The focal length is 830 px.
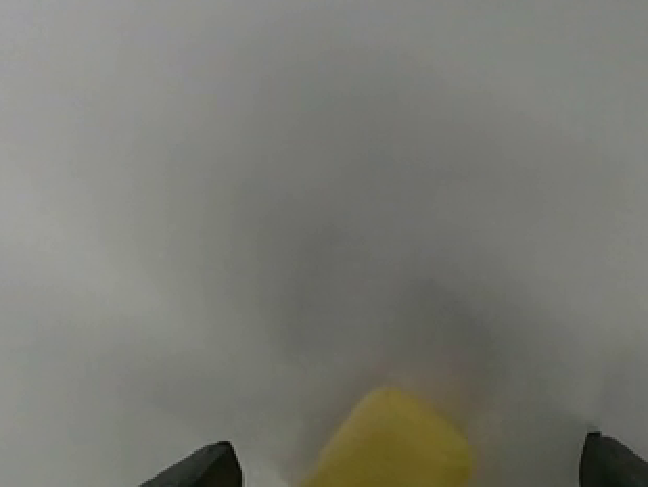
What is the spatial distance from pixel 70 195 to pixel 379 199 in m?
0.065

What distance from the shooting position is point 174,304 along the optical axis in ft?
0.557

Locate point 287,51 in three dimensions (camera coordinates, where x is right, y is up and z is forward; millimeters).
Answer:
(-6, 34, 156)

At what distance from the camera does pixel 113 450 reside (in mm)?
179

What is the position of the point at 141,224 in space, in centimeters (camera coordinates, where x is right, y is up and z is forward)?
(-3.5, 0.3, 17.1)

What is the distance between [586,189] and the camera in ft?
0.452

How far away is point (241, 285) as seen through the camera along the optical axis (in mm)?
164

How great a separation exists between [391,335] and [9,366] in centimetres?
8.7

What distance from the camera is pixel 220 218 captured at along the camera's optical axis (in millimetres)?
164

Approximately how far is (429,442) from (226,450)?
3.5 cm

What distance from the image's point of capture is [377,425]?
0.464ft

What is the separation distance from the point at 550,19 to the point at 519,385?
0.206 feet

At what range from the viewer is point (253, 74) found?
0.159 m

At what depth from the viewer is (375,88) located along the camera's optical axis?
15.1cm

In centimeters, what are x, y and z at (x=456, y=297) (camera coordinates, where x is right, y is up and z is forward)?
(2.4, -1.0, 14.8)

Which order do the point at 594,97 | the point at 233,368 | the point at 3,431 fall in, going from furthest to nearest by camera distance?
the point at 3,431, the point at 233,368, the point at 594,97

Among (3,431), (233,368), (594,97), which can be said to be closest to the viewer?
(594,97)

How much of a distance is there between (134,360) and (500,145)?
0.283ft

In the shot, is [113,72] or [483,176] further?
[113,72]

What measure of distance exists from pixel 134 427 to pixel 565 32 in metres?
0.115

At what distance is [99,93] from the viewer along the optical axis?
0.563ft

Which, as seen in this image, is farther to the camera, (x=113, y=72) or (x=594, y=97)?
(x=113, y=72)

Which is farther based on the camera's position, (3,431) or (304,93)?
(3,431)
